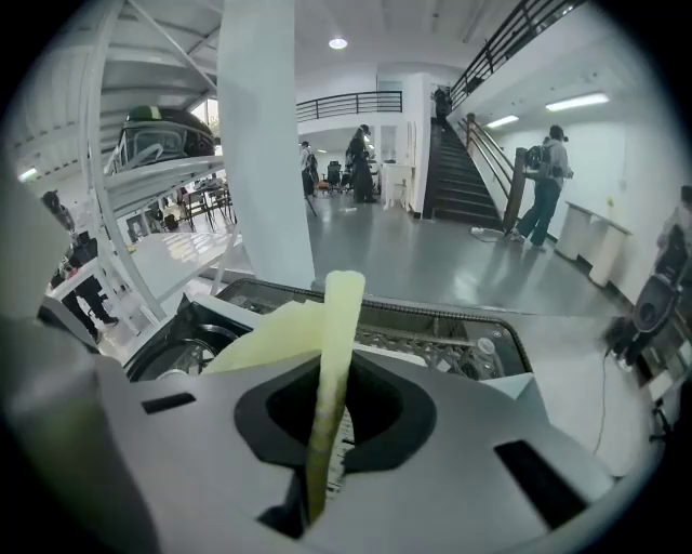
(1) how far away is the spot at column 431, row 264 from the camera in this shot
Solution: I'd say 4.5 feet.
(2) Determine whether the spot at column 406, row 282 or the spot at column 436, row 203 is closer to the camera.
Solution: The spot at column 406, row 282 is nearer.
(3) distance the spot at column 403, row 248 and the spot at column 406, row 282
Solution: Just about 1.8 feet.
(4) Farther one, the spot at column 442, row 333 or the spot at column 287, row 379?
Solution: The more distant is the spot at column 442, row 333.
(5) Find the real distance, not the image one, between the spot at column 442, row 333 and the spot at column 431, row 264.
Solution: About 4.3 feet apart.
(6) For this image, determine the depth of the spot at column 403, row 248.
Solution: The depth is 5.3 feet.
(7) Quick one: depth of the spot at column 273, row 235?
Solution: 2.2 feet, roughly.
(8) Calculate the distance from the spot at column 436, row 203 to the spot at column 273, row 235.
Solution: 8.2 feet
